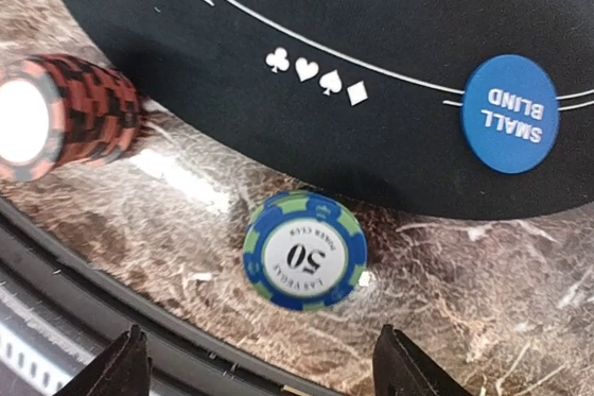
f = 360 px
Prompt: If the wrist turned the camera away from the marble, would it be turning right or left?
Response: left

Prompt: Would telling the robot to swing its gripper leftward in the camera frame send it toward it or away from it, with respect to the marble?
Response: away from it

